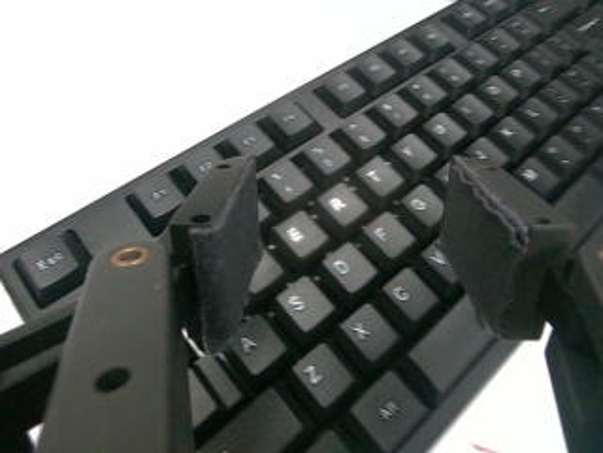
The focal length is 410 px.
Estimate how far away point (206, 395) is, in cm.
11.1
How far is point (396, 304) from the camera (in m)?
0.129
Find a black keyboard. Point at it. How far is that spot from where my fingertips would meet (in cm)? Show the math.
Where the fingertips would meet: at (342, 208), depth ≈ 10.8 cm
Black keyboard: at (560, 89), depth ≈ 18.4 cm
Ahead = object depth − fingertip depth = 18.4 − 10.8 = 7.6 cm
Right of the fingertips ≈ 10.2 cm
Down from the fingertips ≈ -5.7 cm
Total distance = √(ahead² + right² + down²) = √(7.6² + 10.2² + (-5.7)²) = 13.9 cm
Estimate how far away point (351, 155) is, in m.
0.158
